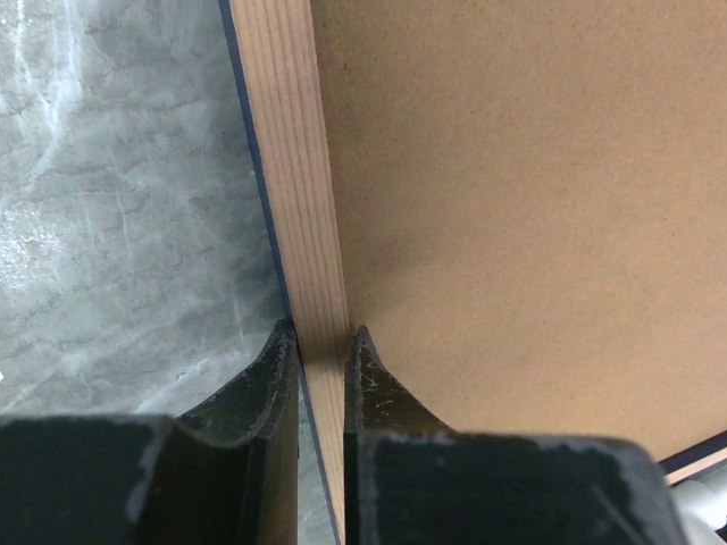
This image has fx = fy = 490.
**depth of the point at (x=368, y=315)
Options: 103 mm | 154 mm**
154 mm

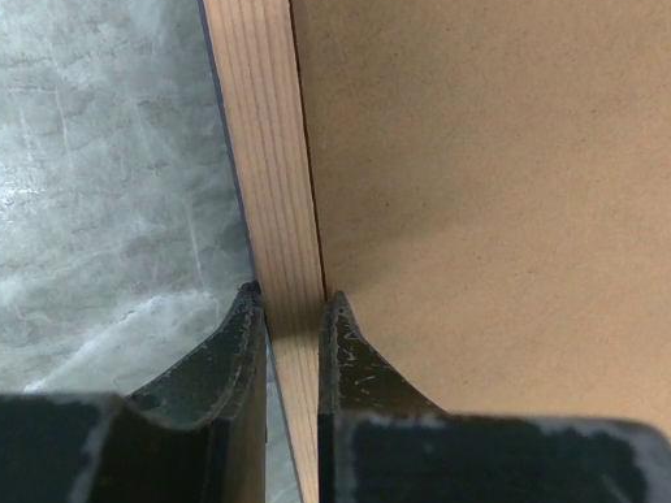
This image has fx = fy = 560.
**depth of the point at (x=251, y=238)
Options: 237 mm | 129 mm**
129 mm

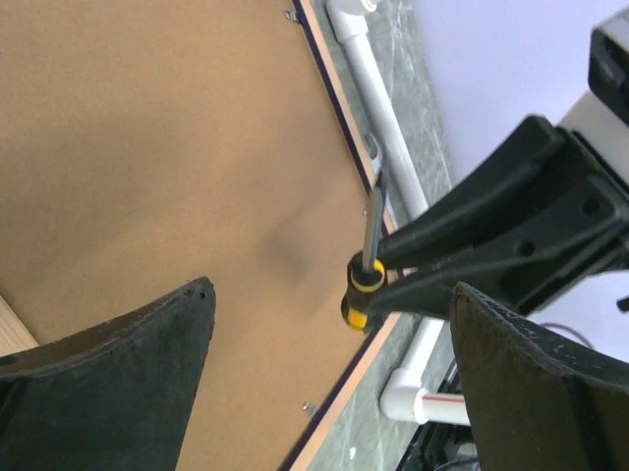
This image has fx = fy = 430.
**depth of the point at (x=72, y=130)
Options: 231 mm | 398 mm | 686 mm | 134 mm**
231 mm

